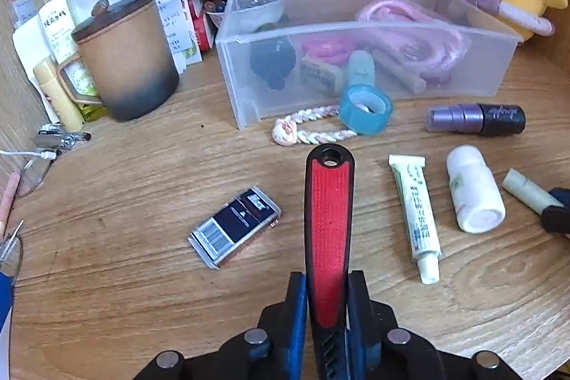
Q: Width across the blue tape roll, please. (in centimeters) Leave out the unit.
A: 3.8
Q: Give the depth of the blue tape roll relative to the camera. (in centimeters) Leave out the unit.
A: 20.0
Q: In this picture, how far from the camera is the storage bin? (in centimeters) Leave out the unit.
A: 19.0
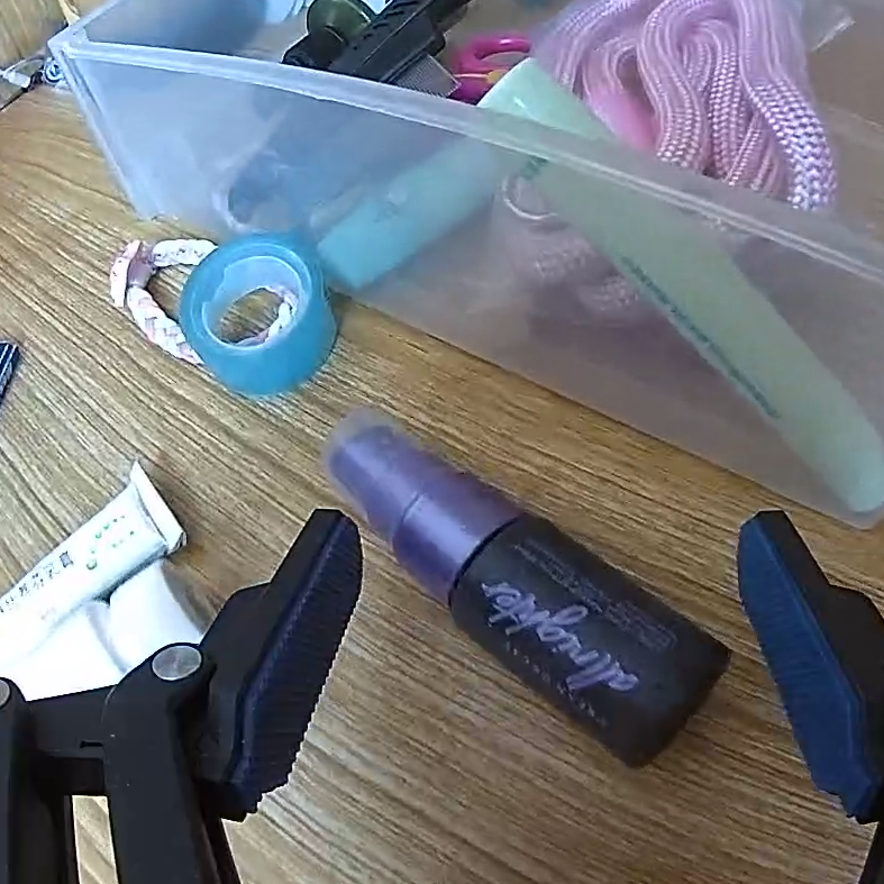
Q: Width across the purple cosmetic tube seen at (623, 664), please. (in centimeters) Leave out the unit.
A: 2.4
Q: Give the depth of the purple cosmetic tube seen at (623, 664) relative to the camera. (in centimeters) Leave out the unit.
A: 9.7
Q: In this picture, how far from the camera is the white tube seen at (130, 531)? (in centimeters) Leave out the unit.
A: 13.3
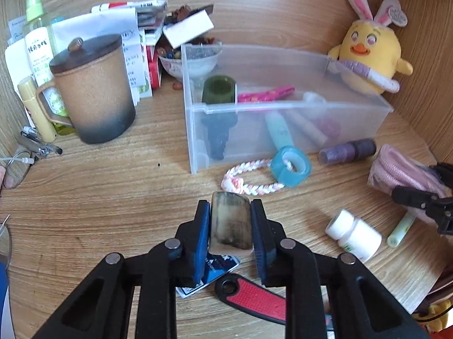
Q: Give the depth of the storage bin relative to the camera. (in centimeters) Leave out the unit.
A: 17.6
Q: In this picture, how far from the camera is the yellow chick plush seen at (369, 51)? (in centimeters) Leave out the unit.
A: 28.9
